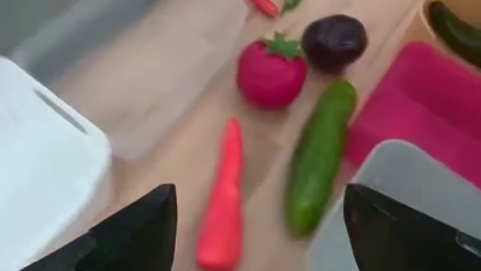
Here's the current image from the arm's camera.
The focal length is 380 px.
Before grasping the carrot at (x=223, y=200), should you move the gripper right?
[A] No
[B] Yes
A
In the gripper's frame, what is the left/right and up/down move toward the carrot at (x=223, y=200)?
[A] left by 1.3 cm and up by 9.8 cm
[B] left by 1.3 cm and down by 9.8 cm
B
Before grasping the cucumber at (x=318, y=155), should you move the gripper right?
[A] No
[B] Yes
B
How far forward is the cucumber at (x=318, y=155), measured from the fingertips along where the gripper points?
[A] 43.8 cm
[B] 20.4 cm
B
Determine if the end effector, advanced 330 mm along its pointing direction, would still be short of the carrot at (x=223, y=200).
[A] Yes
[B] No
B
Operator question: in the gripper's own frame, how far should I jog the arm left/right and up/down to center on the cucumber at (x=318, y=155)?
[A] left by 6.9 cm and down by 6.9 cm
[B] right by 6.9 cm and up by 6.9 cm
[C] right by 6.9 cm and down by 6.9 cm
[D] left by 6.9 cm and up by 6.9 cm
C
